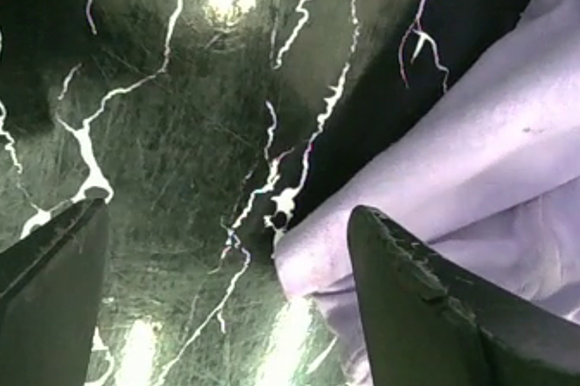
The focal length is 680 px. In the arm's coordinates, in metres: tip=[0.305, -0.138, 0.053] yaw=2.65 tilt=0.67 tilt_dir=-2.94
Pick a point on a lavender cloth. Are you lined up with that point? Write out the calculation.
Lavender cloth: at (563, 173)
Going straight down, the gripper lands at: (146, 144)
Error right in the picture ≈ 0.140 m
Error up in the picture ≈ -0.030 m
Picture right, in the arm's axes = (cos(yaw), sin(yaw)) = (cos(2.65), sin(2.65)) = (-0.882, 0.472)
Picture up, in the arm's axes = (-sin(yaw), cos(yaw)) = (-0.472, -0.882)
Move = error right × picture right + error up × picture up = 0.140 × (-0.882, 0.472) + (-0.030) × (-0.472, -0.882) = (-0.109, 0.093) m
Target = tip + move = (0.305, -0.138) + (-0.109, 0.093) = (0.196, -0.045) m
Distance to move = √((-0.109)² + 0.093²) = 0.143 m
Lined up (within 0.02 m)? 0.143 ≥ 0.02, so no
